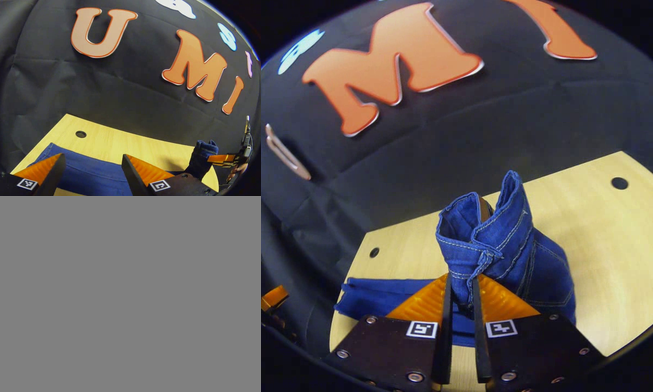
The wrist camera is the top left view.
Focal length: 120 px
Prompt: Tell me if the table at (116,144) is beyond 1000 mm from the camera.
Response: No.

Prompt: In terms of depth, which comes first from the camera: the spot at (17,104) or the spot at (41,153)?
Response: spot at (41,153)

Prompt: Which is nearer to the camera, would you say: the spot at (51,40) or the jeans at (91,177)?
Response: jeans at (91,177)

